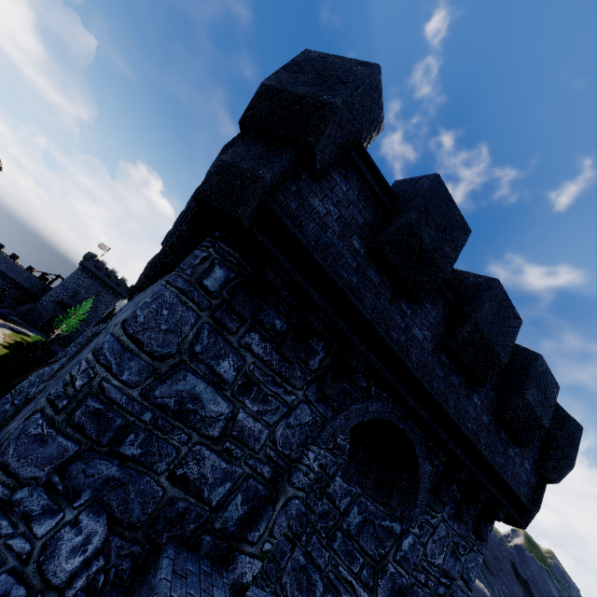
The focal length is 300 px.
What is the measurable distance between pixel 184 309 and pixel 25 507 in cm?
246

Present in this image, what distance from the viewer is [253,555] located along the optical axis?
4.04 m

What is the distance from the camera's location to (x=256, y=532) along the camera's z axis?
412 cm

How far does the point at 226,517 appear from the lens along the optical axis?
407 cm

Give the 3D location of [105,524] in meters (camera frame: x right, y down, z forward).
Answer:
(-2.16, 2.54, 3.35)

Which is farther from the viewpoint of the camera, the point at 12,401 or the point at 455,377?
the point at 12,401

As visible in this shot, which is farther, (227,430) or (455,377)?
(455,377)

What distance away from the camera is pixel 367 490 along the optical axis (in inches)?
271

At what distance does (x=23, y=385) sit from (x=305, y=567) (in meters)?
9.94

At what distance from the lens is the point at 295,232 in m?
4.10

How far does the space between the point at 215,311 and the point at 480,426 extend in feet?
20.3

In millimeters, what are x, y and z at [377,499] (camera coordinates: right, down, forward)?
(1745, 4451, 6609)

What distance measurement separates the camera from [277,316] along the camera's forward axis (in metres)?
4.55

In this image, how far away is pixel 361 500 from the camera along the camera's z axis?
6836 mm

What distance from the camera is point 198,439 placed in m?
3.91

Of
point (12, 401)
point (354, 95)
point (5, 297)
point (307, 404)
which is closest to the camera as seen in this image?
point (354, 95)

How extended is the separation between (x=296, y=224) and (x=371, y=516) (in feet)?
20.9

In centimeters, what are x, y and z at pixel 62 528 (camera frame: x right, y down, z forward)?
(-237, 232, 301)

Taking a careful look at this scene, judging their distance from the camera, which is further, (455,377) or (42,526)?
(455,377)

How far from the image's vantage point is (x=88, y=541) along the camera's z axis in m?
3.15

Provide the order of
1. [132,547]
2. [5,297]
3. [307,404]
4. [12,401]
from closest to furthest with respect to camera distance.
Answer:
1. [132,547]
2. [307,404]
3. [12,401]
4. [5,297]

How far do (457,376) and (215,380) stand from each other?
190 inches

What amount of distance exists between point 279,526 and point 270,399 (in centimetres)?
176
